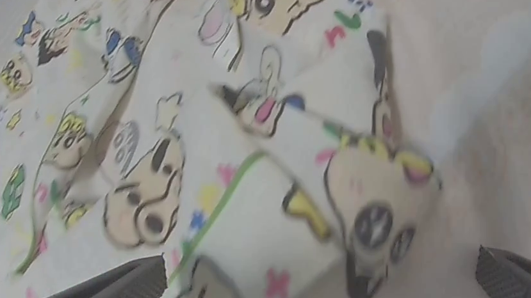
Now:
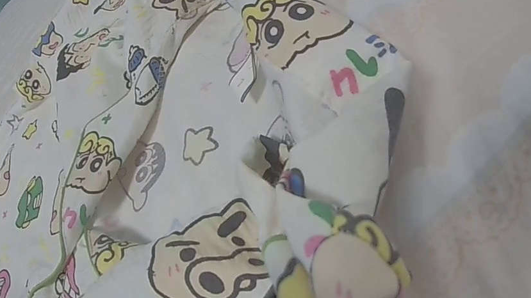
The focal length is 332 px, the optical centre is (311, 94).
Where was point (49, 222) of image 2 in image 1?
[29, 207]
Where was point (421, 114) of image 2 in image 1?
[403, 79]
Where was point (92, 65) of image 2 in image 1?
[72, 49]
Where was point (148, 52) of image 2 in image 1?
[124, 33]
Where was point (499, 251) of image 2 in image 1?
[483, 218]
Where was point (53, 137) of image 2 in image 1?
[35, 124]
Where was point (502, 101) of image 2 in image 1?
[481, 63]
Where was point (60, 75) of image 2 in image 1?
[41, 61]
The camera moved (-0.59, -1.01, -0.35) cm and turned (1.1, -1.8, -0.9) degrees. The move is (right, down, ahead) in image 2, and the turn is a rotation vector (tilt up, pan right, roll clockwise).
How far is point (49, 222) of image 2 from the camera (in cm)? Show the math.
Match in image 1: (29, 207)
Lens distortion: too large to triangulate
Depth by eye ≈ 19.3 cm
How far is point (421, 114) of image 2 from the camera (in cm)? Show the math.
Match in image 1: (403, 79)
Lens distortion: small
Corrected for the turn = (403, 79) rotated by (-1.1, 1.8, 0.9) degrees = (414, 87)
Shift in y = 87 - 114 = -27 px
Pixels from centre = 87 - 94 = -7 px
Depth = (focal length × move down - pixels from centre × move ahead) / shift = (332 × (-1.01) - (-7) × (-0.35)) / (-27) = (-335.32 - 2.45) / (-27) = -337.77 / (-27) = 12.5 cm
